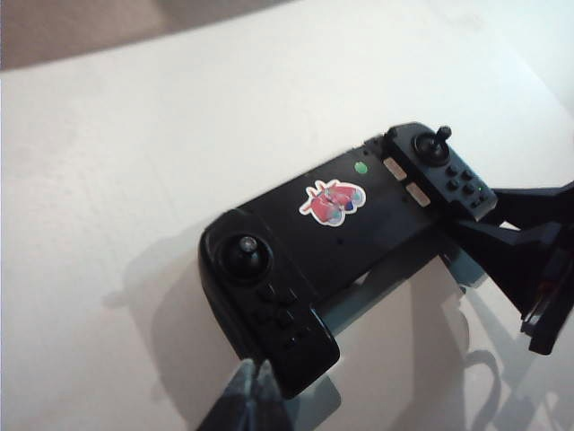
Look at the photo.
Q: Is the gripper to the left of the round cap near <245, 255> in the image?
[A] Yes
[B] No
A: B
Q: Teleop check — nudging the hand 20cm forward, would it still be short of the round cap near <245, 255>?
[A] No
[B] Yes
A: A
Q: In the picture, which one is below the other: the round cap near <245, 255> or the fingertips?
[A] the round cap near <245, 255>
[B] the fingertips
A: B
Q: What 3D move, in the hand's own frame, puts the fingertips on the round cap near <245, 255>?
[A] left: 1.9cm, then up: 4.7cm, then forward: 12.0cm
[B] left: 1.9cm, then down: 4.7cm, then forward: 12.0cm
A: B
